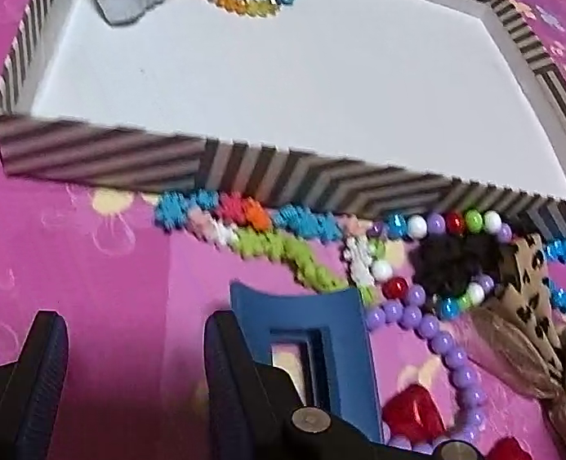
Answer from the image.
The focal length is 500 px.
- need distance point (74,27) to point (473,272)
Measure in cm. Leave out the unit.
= 23.2
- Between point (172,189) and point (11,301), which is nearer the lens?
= point (11,301)
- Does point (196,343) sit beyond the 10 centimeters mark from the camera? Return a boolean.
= true
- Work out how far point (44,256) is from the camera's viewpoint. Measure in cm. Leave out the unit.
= 16.8
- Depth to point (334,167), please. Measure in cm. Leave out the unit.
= 18.6
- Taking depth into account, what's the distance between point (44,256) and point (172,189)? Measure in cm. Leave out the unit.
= 5.6
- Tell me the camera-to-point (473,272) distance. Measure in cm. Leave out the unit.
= 20.9
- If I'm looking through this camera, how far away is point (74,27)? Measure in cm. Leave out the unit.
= 23.6
